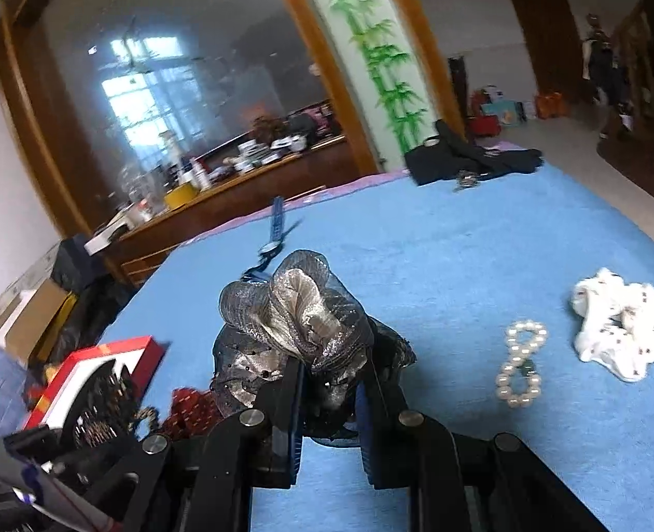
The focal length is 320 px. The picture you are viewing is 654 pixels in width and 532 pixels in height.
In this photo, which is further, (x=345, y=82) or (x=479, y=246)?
(x=345, y=82)

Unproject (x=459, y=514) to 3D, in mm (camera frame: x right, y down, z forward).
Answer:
(26, 47, 43)

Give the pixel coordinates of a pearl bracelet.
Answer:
(520, 367)

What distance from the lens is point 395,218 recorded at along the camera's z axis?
46.4 cm

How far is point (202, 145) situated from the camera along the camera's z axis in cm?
98.6

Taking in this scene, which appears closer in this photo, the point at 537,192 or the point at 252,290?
the point at 252,290

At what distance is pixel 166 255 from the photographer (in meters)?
1.038

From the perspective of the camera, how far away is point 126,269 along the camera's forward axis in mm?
1189

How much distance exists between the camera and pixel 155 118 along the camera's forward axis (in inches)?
38.07

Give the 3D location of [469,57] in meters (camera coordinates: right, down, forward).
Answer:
(1.733, -2.562, 2.998)

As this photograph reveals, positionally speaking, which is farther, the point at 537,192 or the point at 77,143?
the point at 77,143

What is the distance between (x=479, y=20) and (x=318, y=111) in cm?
368.4

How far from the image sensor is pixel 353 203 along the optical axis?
1.901 ft

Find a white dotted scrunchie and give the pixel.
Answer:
(616,325)

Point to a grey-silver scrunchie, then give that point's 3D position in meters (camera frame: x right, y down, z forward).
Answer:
(294, 315), at (-0.011, 0.017, 0.106)

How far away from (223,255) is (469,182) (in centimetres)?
47.1

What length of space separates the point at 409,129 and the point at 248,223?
53.7 centimetres

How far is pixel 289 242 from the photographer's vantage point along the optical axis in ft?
1.762

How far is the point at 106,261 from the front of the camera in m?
1.221

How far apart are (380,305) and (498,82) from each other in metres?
4.161
